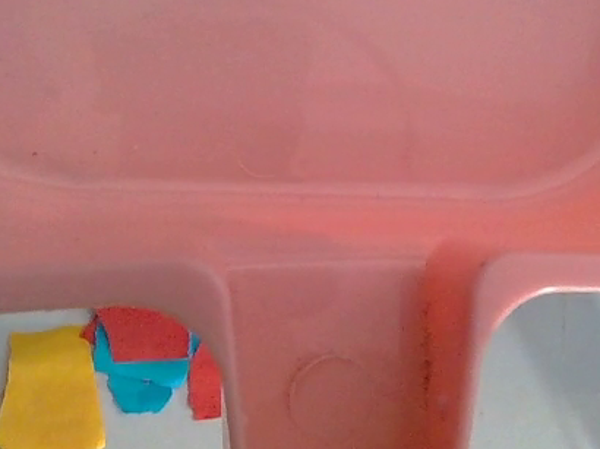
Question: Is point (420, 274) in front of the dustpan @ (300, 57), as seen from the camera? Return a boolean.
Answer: True

